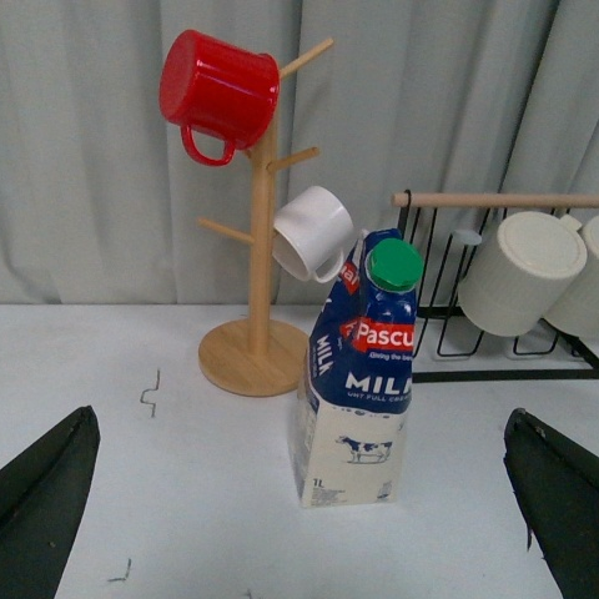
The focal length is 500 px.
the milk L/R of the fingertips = right
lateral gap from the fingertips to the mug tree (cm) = 0.2 left
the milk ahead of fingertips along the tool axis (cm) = 16.1
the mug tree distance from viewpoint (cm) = 52.2
